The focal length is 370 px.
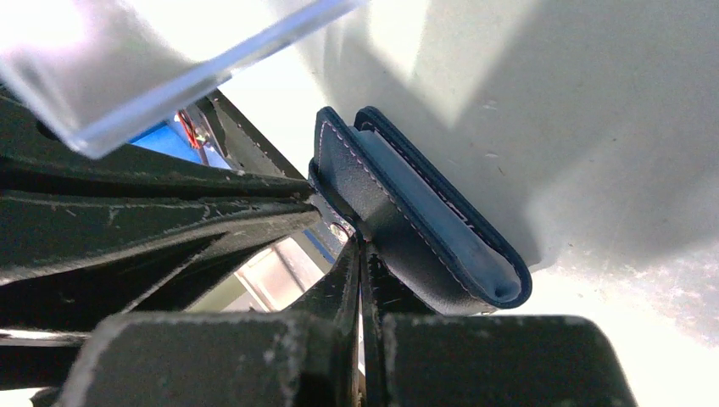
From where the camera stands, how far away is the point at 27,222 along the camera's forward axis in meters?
0.082

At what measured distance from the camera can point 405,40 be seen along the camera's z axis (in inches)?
3.39

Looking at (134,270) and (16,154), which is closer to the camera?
(16,154)

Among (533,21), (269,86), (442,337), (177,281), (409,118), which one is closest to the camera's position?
(442,337)

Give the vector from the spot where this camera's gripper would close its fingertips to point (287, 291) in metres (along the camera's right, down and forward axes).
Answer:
(-0.111, 0.110, 0.389)

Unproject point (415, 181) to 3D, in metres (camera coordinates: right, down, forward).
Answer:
(0.015, -0.007, 0.106)

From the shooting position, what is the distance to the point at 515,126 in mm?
77

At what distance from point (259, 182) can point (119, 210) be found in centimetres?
4.4

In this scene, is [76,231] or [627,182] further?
[76,231]

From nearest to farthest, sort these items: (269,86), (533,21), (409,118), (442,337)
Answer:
1. (442,337)
2. (533,21)
3. (409,118)
4. (269,86)

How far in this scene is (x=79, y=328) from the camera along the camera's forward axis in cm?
10.6

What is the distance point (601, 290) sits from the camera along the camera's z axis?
0.086 m

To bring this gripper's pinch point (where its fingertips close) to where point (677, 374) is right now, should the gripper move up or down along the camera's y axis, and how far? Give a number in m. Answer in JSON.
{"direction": "down", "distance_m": 0.022}

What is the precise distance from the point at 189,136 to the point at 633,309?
15.20 inches

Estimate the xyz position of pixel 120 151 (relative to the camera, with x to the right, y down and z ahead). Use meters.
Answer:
(-0.071, -0.016, 0.106)

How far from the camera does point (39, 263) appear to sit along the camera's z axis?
8.1 centimetres

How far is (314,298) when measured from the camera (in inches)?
3.42

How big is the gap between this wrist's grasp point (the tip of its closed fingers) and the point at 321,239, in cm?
12.0

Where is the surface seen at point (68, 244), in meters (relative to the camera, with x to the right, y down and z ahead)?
(-0.070, 0.009, 0.086)

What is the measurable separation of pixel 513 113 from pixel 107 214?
103 millimetres

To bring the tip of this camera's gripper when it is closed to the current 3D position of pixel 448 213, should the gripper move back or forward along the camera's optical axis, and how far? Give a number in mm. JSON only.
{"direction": "back", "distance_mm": 46}

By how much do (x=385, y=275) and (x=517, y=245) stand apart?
38 mm

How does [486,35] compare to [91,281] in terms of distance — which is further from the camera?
[91,281]

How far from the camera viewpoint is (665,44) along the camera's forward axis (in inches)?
1.94

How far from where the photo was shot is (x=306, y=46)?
0.123 m

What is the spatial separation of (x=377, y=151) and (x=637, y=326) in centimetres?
7.8
